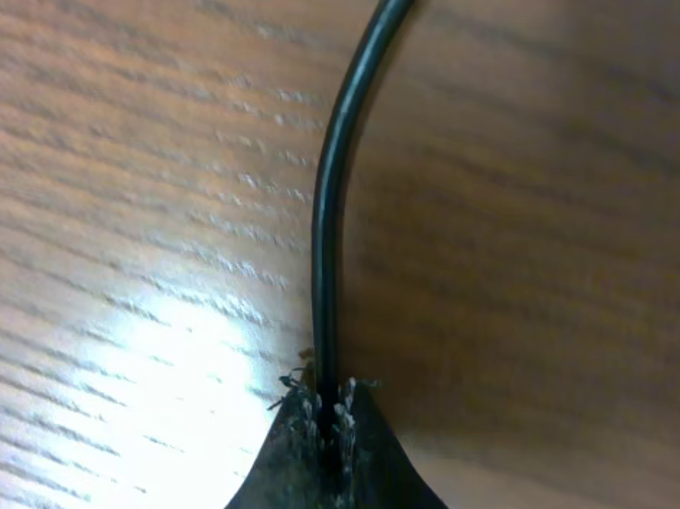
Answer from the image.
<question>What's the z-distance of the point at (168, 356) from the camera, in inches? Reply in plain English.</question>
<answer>The distance from the camera to the point at (168, 356) is 4 in.</answer>
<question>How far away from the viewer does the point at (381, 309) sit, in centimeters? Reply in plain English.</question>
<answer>In this image, the depth of the point at (381, 309) is roughly 10 cm.</answer>
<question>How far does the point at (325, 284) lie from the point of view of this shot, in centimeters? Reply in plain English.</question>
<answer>The point at (325, 284) sits 9 cm from the camera.</answer>
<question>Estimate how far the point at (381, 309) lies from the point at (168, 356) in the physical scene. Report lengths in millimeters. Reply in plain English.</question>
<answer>The distance separating the point at (168, 356) and the point at (381, 309) is roughly 48 mm.</answer>
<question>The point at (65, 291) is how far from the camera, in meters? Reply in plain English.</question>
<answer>From where the picture was taken, the point at (65, 291) is about 0.10 m away.</answer>
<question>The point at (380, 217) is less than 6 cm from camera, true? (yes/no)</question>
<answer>no</answer>
